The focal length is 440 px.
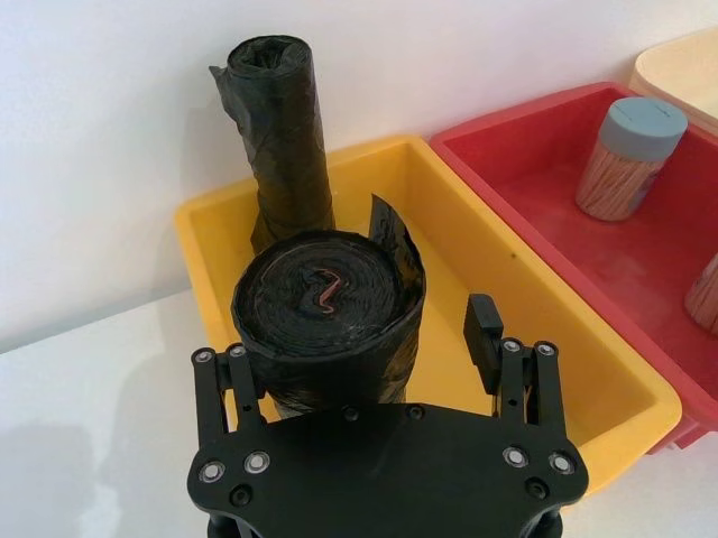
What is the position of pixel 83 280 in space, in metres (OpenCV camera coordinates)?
(-0.192, 0.007, 0.307)

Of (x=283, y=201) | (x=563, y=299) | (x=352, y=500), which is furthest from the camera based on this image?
(x=283, y=201)

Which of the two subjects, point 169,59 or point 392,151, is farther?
point 392,151

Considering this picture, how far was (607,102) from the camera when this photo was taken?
36.6 centimetres

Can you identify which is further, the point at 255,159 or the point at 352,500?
the point at 255,159

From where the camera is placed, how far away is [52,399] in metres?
0.276

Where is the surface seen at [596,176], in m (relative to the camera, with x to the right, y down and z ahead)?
(0.183, -0.072, 0.336)

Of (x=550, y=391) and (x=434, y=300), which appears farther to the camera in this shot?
(x=434, y=300)

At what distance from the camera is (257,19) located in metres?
0.235

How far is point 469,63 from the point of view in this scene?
1.018ft

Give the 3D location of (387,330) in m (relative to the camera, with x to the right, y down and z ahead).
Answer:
(0.008, 0.015, 0.114)

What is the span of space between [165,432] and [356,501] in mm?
212

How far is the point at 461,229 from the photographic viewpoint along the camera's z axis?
0.953ft

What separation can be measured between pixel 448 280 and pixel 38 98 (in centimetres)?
26.3

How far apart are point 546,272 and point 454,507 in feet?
0.550

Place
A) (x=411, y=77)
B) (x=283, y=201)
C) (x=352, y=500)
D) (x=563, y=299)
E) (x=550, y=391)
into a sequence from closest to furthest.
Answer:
(x=352, y=500), (x=550, y=391), (x=563, y=299), (x=283, y=201), (x=411, y=77)

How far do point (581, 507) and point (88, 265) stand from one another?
1.091 ft

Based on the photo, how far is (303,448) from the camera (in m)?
0.103

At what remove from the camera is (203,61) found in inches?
9.45

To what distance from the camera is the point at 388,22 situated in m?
0.265

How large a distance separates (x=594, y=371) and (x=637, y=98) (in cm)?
22.5

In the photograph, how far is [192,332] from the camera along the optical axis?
31.0 centimetres

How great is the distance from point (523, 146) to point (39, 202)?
1.142ft
